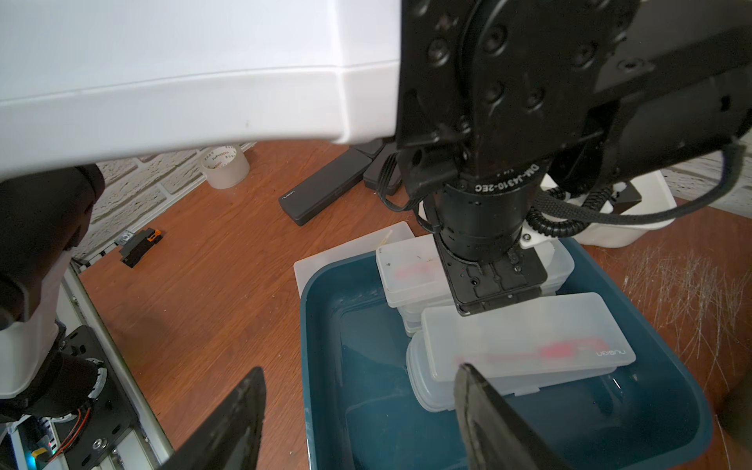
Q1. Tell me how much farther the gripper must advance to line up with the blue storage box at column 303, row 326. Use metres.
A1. approx. 0.164 m

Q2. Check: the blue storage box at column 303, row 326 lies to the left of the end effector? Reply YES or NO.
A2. YES

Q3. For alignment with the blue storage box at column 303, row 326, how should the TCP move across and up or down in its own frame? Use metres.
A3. left 0.071 m, down 0.140 m

